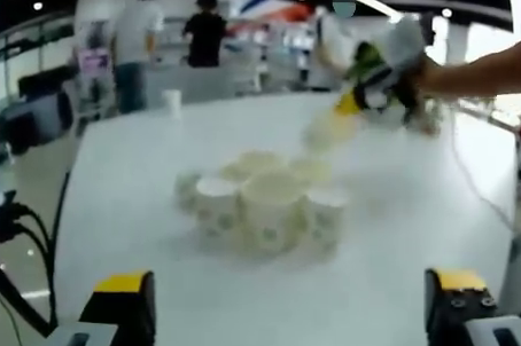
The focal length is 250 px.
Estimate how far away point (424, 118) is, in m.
0.841
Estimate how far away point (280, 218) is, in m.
0.269
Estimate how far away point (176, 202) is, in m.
0.381
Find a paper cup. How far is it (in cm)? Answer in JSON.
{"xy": [272, 194], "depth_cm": 27.8}
